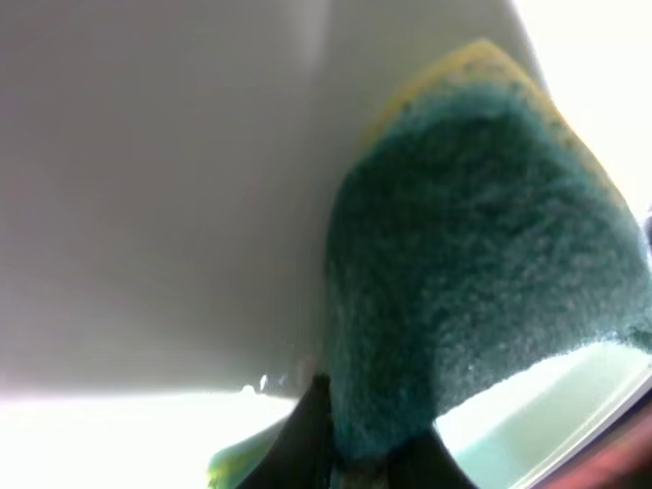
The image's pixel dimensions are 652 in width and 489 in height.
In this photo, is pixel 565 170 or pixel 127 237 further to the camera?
pixel 565 170

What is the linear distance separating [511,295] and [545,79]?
0.143ft

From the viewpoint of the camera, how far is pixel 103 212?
63mm

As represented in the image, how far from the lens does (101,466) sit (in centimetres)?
9.2

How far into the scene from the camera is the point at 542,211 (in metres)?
0.088

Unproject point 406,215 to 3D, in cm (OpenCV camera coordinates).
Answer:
(1.5, -0.6, 8.3)

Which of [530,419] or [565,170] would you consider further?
[530,419]

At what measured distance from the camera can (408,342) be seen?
8.5 centimetres

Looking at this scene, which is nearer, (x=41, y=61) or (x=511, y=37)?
(x=41, y=61)

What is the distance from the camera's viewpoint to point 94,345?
0.074 meters

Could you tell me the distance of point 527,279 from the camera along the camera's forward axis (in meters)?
0.089

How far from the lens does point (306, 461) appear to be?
2.38 inches

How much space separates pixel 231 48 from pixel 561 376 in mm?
135

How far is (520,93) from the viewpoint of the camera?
3.24 inches

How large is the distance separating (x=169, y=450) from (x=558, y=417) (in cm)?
11.7

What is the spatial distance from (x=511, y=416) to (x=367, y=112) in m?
0.113

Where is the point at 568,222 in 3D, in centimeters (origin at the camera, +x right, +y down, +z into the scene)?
(5.2, -0.5, 9.1)

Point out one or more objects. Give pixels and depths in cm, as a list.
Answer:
- sponge (489, 270): 8.7 cm
